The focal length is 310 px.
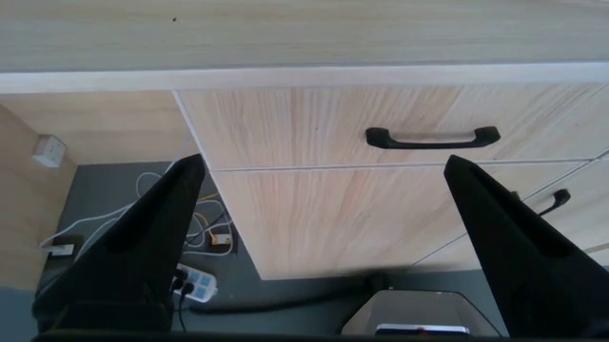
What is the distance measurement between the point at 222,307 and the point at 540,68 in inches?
36.60

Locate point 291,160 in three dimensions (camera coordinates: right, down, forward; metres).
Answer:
(-0.015, -0.016, 0.327)

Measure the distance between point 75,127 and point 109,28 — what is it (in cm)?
88.1

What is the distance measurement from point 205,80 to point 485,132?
0.250 meters

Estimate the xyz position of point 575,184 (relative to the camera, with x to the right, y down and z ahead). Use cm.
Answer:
(36.5, 1.3, 43.1)

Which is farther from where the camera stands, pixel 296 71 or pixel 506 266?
pixel 296 71

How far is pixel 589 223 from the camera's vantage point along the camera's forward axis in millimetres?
607

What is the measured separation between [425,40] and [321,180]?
7.42 inches

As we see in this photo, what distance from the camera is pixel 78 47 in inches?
8.24

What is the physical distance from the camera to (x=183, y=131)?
3.148ft

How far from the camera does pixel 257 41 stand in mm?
221

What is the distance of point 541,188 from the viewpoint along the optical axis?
0.436 metres

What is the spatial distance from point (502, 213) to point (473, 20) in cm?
20.7

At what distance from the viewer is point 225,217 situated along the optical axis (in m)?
1.023

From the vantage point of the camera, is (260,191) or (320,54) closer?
(320,54)

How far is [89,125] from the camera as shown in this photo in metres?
0.911

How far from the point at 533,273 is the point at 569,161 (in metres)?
0.381

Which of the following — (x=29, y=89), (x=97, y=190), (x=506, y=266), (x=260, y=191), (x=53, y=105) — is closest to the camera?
(x=506, y=266)

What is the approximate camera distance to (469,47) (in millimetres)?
230

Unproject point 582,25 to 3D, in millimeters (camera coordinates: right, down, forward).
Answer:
(213, -116, 246)

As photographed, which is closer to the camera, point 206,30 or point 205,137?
point 206,30

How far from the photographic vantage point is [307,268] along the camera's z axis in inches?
31.99

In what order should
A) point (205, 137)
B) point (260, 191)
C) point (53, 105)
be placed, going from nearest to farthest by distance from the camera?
1. point (205, 137)
2. point (260, 191)
3. point (53, 105)
